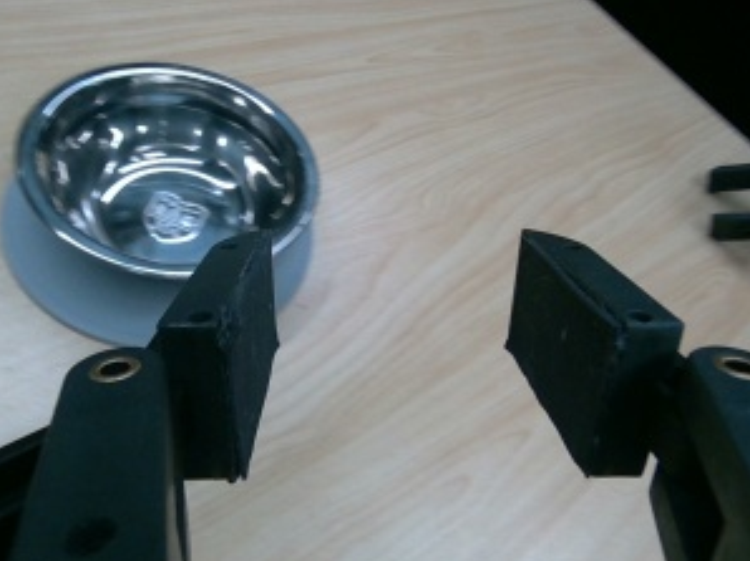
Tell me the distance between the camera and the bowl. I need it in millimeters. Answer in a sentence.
The bowl sits about 310 mm away.
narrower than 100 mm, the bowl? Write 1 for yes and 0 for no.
0
